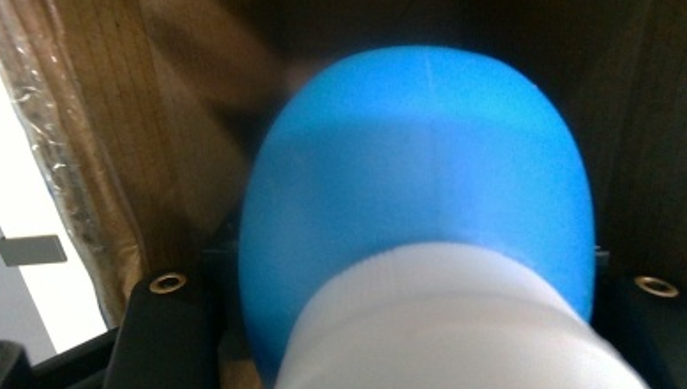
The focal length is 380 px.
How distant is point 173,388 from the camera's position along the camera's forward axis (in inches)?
2.46

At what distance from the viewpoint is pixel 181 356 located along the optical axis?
0.069m

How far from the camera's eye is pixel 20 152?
0.794 ft

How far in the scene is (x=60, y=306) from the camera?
0.288 metres

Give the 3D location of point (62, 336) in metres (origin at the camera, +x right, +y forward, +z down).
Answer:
(-0.220, 0.299, 0.111)

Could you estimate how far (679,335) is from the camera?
2.76 inches

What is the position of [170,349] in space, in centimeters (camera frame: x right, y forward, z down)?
(-3.2, 7.0, 2.8)

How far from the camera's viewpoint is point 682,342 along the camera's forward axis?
2.70 inches

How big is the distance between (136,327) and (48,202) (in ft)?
0.782

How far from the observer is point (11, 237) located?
0.878 ft

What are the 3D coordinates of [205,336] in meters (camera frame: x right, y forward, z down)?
(-0.027, 0.074, 0.027)

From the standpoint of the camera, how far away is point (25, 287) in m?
0.284

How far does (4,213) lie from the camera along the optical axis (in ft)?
0.853
